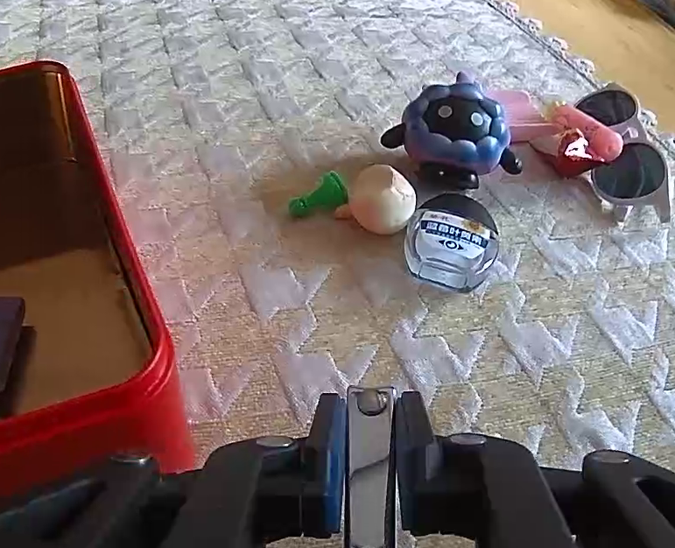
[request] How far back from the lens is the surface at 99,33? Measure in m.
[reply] Estimated at 0.407m.
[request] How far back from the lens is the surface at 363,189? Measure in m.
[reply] Estimated at 0.273m.
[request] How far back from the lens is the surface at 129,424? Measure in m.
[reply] Estimated at 0.149m.
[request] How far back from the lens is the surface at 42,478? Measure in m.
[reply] Estimated at 0.144m.
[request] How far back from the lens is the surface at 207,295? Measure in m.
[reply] Estimated at 0.251m.
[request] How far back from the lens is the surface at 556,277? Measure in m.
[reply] Estimated at 0.273m.
